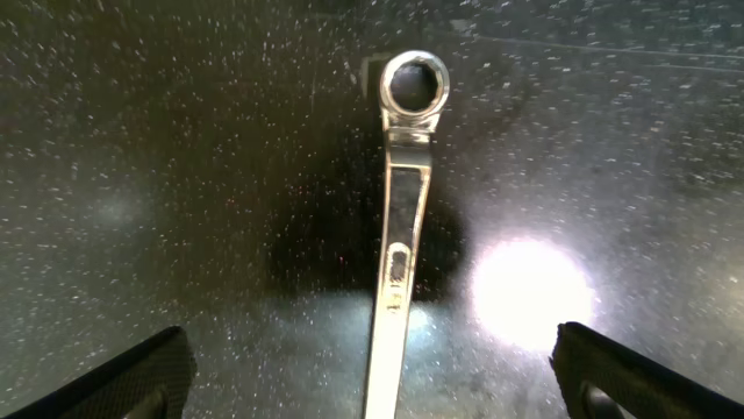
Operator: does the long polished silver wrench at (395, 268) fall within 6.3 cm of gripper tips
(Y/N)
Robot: Y
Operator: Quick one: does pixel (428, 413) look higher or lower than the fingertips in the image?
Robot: lower
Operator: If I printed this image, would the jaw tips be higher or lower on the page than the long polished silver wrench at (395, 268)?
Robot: lower
